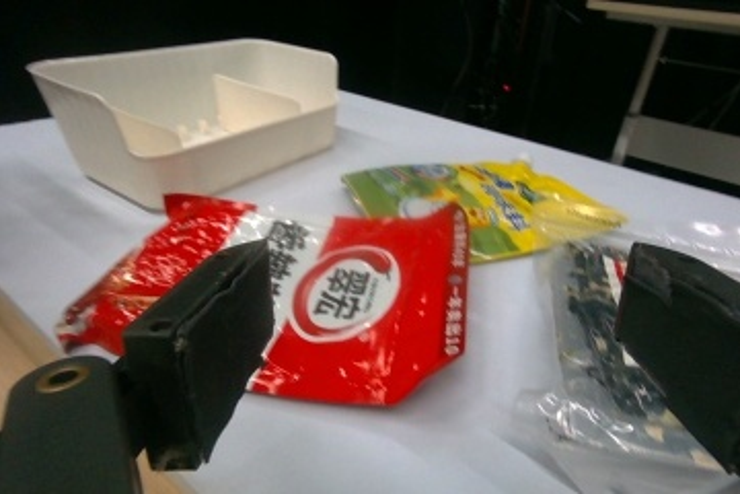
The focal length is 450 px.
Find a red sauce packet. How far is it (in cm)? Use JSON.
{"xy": [315, 299], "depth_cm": 26.5}
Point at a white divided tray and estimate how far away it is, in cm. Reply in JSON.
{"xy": [196, 101], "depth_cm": 47.0}
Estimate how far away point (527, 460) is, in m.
0.196
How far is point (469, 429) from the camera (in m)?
0.207
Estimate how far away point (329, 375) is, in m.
0.216
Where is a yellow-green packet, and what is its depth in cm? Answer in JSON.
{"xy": [490, 206], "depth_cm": 35.7}
